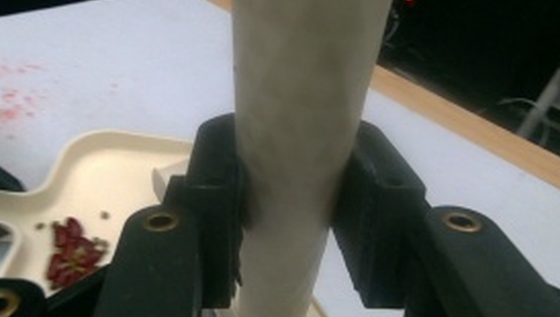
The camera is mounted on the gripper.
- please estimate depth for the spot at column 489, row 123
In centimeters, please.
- Estimated at 52.7 centimeters.
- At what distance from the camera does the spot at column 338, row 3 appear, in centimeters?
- I'd say 6.0 centimeters.
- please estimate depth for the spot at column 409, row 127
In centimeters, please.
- The camera is 45.3 centimeters from the spot at column 409, row 127.
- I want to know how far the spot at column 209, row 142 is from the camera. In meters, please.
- I'd estimate 0.091 meters.
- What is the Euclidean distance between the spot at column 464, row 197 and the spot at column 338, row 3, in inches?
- Straight line: 14.2 inches.
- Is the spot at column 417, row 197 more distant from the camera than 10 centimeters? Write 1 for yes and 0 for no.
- 0
